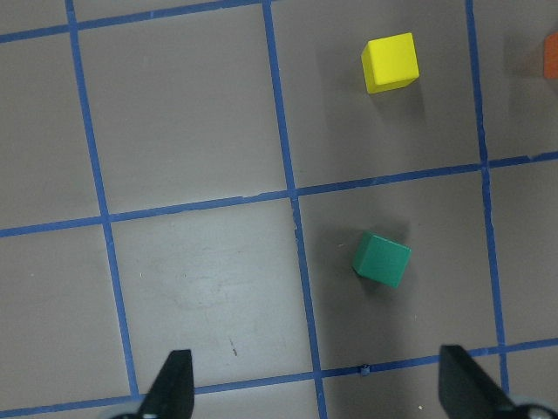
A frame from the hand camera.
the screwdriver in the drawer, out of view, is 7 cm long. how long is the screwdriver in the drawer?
the screwdriver in the drawer is 7 cm long.
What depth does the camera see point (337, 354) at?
0.536 m
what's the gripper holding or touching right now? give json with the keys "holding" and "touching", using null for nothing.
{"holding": null, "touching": null}
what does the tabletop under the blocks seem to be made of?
wood or wood-look board
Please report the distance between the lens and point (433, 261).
0.521 m
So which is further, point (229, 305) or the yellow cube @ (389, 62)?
point (229, 305)
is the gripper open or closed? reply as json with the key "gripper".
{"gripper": "open"}
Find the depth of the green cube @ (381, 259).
0.464 m
